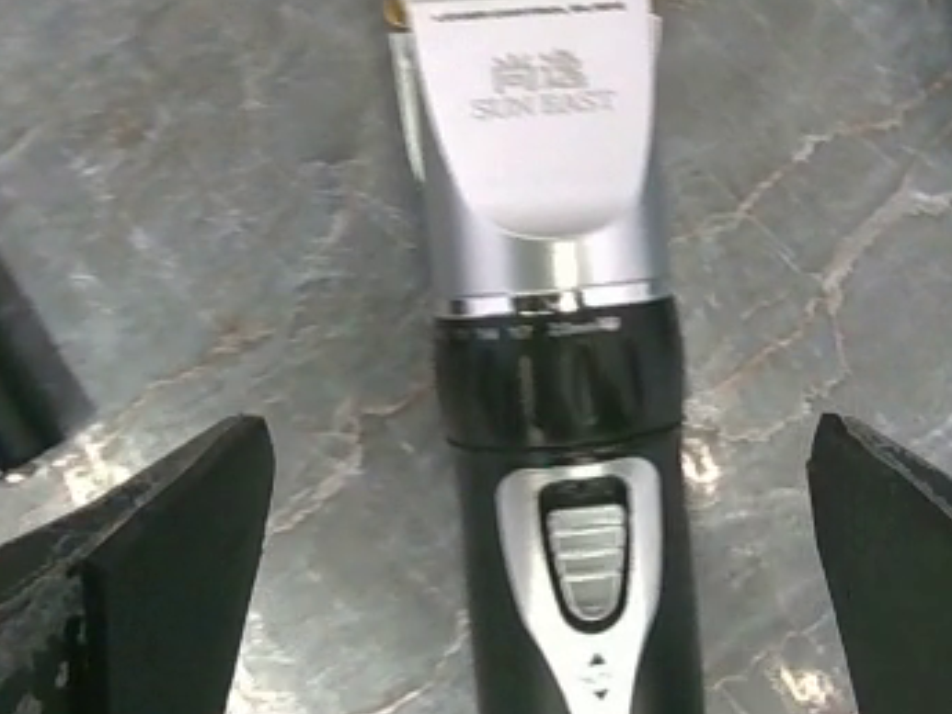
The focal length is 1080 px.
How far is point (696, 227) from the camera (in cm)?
20.1
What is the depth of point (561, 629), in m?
0.163
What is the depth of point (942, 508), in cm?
10.7
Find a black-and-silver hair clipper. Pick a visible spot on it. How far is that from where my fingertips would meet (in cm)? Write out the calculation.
Where the fingertips would meet: at (541, 446), depth ≈ 14.9 cm
Black-and-silver hair clipper: at (525, 64), depth ≈ 16.6 cm
Ahead = object depth - fingertip depth = 16.6 - 14.9 = 1.7 cm
Right of the fingertips ≈ -0.3 cm
Down from the fingertips ≈ -5.6 cm
Distance = √(ahead² + right² + down²) = √(1.7² + (-0.3)² + (-5.6)²) = 5.9 cm
